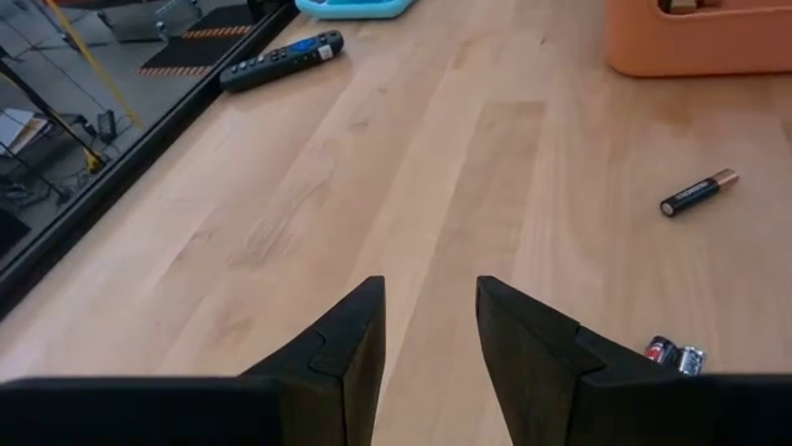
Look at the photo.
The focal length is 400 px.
Say the depth of the battery seen at (661,352). Reply in plain English.
Answer: I'd say 171 mm.
gripper-frame offset to the orange tray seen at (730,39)? Reply in plain English.
Answer: That's 202 mm right, 82 mm up and 185 mm forward.
Is the battery seen at (661,352) leftward or rightward of the gripper? Reply in plain English.
Answer: Right.
I'm the arm. In my wrist camera, how far is the battery seen at (661,352) above or below where I'm pointing? Reply in plain English.
Answer: 54 mm down relative to the gripper axis.
